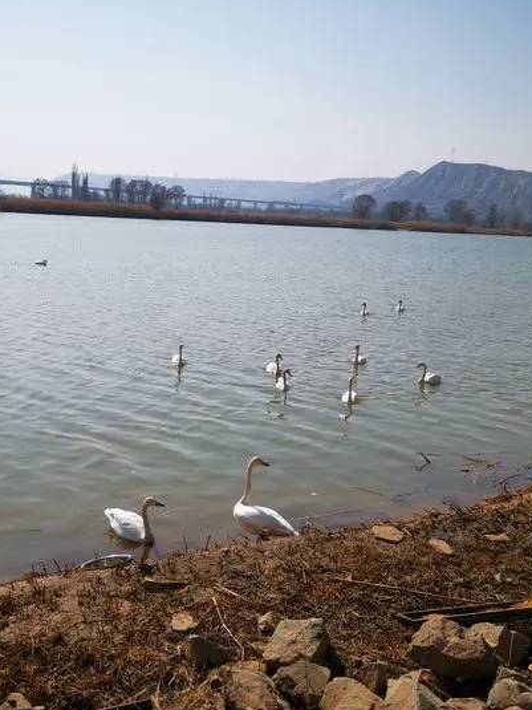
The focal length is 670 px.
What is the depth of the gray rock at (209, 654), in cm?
474.2
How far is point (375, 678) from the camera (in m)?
4.449
